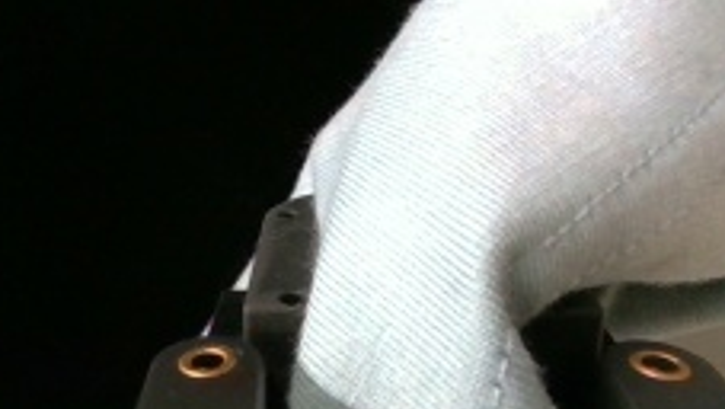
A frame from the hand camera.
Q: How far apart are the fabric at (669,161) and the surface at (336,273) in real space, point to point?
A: About 36mm apart.
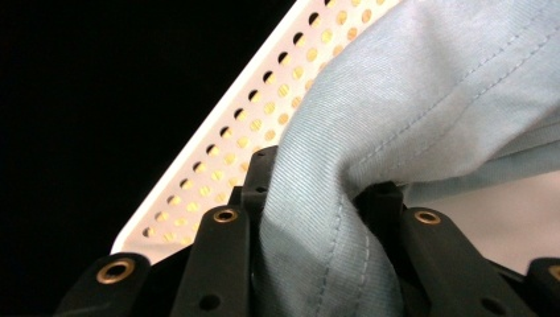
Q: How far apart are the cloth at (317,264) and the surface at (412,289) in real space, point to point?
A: About 20mm apart.
